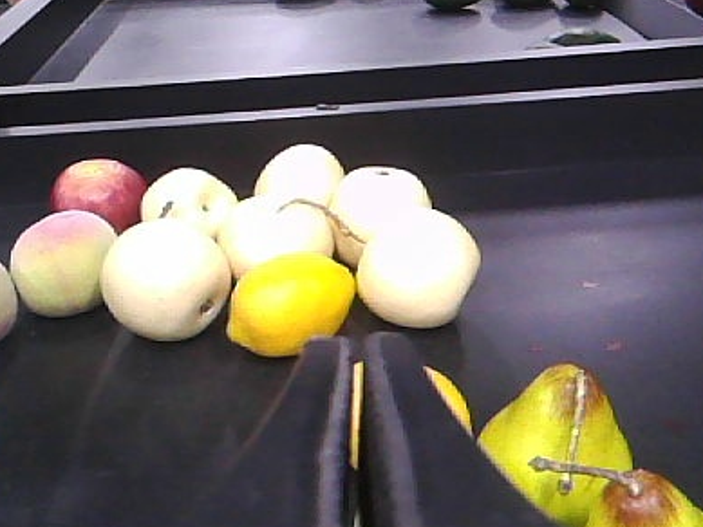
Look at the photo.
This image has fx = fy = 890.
Input: What's the distance to point <678, 354> from the camera position?
Output: 58.1 centimetres.
Input: I need the actual distance from point <60, 210> to point <544, 26>, not the on-screen one.
Output: ~80.1 centimetres
Input: Tell me the distance between point <116, 138> and point <300, 58>.
Output: Best guess: 42.8 centimetres.
Input: Please tell me the depth of point <579, 461> as seen from the camera.
Output: Roughly 41.8 centimetres from the viewpoint.
Input: Say which is nearer to the lens: point <116, 138> or point <300, 58>.
Output: The closer one is point <116, 138>.
